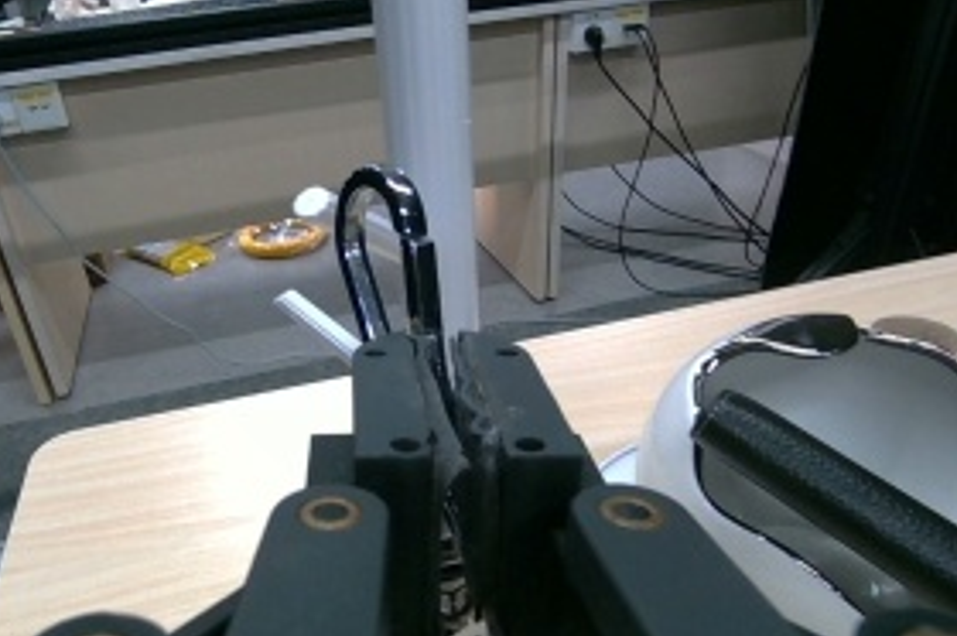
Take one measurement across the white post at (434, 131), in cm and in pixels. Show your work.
True size ≈ 1.9 cm
Endpoints: (386, 134), (471, 129)
Size in the image = √((471 - 386)² + (134 - 129)²) = 85 px
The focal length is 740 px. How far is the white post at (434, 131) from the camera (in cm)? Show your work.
Depth = focal length × true size / size in the image = 740 × 1.9 / 85 = 16.5 cm
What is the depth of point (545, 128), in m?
1.657
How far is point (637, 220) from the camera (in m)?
2.150
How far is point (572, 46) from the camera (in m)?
1.568
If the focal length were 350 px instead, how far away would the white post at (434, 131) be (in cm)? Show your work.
Depth = focal length × true size / size in the image = 350 × 1.9 / 85 = 7.8 cm
